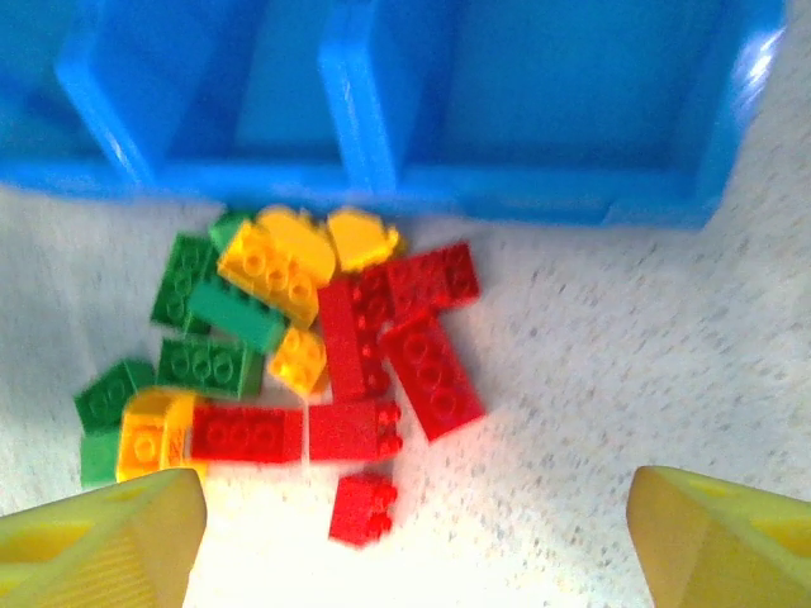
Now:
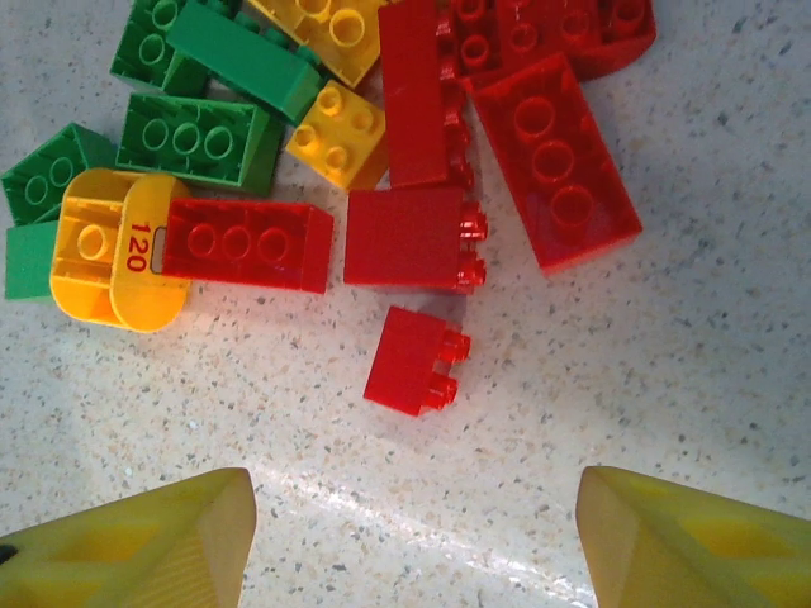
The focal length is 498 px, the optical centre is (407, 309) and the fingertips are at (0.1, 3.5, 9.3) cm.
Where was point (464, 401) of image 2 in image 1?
[399, 530]
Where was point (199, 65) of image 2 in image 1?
[206, 314]
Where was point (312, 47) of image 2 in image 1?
[278, 307]
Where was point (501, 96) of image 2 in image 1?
[393, 337]
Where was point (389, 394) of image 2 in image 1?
[346, 532]
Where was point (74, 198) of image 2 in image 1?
[130, 416]
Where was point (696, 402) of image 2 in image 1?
[542, 517]
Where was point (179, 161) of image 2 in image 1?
[197, 381]
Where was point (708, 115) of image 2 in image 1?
[525, 330]
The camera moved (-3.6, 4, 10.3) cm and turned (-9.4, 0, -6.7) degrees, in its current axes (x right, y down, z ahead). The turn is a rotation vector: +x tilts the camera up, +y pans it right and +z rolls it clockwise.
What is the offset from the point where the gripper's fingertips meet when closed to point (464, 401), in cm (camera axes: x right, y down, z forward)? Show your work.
In image 1: (399, 530)
Lens distortion: small
Corrected for the turn = (399, 530) rotated by (9.4, 0, 6.7) degrees = (380, 436)
Shift in x = 380 - 464 = -84 px
Pixels from centre = 380 - 407 = -27 px
Depth = (focal length * move right - pixels from centre * move ahead) / shift = (498 * (-3.6) - (-27) * 10.3) / (-84) = (-1792.8 - (-278.1)) / (-84) = -1514.7 / (-84) = 18.0 cm
Right of the camera = (x - centre x) * depth / focal length = (464 - 407) * 18.0 / 498 = 2.1 cm
Down from the camera = (y - centre y) * depth / focal length = (401 - 309) * 18.0 / 498 = 3.3 cm
Offset = (right, down, depth) - fingertips = (2.1, 3.3, 18.0) - (0.1, 3.5, 9.3) = (2.0, -0.2, 8.7) cm
Between the fingers? no
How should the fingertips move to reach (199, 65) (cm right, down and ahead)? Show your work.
In image 1: (206, 314)
Lens distortion: small
Corrected for the turn = (206, 314) rotated by (9.4, 0, 6.7) degrees = (208, 208)
Shift in y = 208 - 65 = 143 px
Pixels from centre = 208 - 309 = -101 px
Depth = (focal length * move down - pixels from centre * move ahead) / shift = (498 * 4 - (-101) * 10.3) / 143 = (1992 - (-1040.3)) / 143 = 3032.3 / 143 = 21.2 cm
Right of the camera: about -9.0 cm
Down from the camera: about -10.5 cm
Offset = (right, down, depth) - fingertips = (-9.0, -10.5, 21.2) - (0.1, 3.5, 9.3) = (-9.1, -14.0, 11.9) cm
Between the fingers? no
